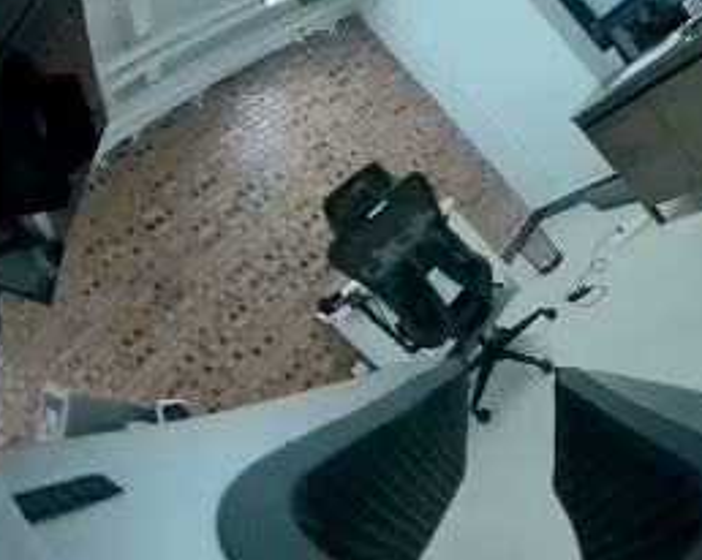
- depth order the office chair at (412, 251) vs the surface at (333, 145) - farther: the surface at (333, 145)
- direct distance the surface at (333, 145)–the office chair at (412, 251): 1.43 metres
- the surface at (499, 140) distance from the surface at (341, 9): 1.67 metres
